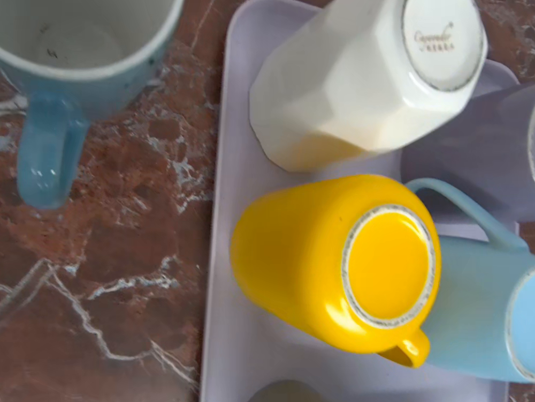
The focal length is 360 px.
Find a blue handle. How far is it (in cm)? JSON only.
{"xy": [502, 238], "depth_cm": 19.9}
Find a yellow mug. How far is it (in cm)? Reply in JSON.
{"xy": [334, 246], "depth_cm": 15.4}
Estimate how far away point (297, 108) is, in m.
0.193
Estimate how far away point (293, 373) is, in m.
0.261
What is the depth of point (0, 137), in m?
0.204
